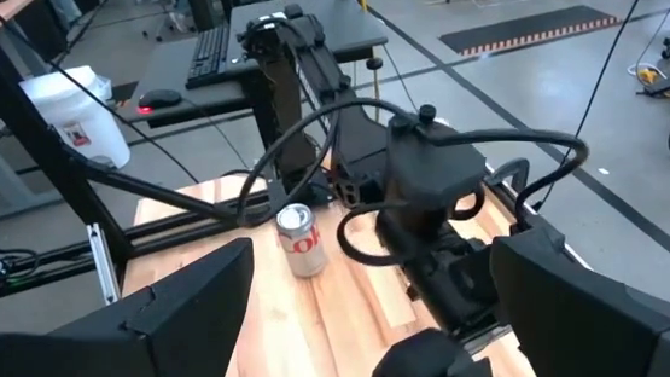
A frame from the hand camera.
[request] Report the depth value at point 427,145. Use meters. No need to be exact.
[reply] Around 0.28 meters.
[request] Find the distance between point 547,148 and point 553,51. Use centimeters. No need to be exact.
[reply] Around 135 centimeters.
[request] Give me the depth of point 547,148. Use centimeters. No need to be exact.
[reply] Around 221 centimeters.
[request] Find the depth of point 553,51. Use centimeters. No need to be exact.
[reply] Around 309 centimeters.
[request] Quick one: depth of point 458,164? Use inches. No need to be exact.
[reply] Around 11 inches.
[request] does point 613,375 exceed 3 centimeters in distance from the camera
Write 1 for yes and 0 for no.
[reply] 1
